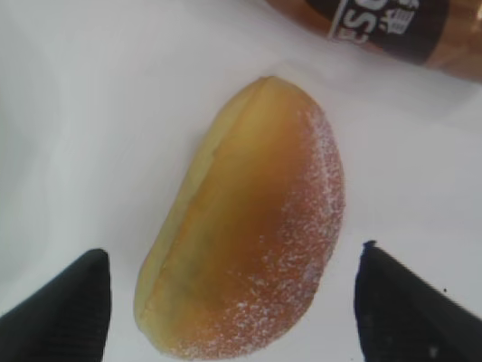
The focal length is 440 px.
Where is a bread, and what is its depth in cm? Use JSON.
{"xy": [246, 233], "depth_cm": 14.0}
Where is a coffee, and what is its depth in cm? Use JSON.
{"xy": [386, 6], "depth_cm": 13.0}
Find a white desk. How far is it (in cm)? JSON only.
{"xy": [52, 96], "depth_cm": 20.5}
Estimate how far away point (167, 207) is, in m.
0.21
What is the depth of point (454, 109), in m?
0.18
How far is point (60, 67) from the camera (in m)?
0.20
